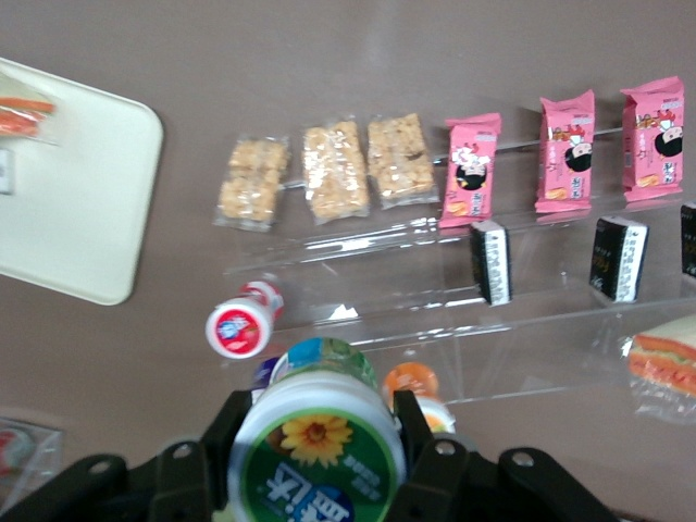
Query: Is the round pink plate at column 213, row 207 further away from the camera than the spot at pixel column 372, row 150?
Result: I can't spot any round pink plate.
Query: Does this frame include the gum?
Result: yes
